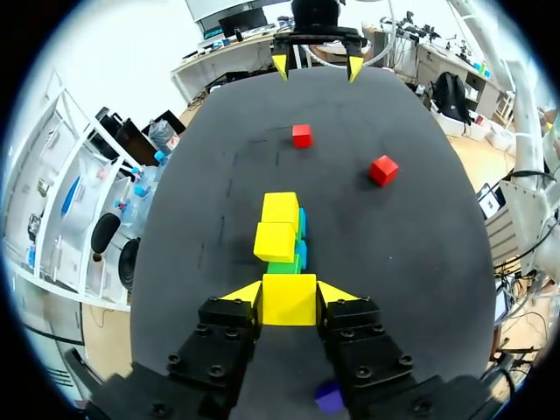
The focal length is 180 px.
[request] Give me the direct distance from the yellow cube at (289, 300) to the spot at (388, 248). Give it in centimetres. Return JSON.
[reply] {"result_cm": 17.4}
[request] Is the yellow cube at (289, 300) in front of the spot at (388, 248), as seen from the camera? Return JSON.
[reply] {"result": true}
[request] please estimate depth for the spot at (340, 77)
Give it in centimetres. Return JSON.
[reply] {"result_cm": 43.3}
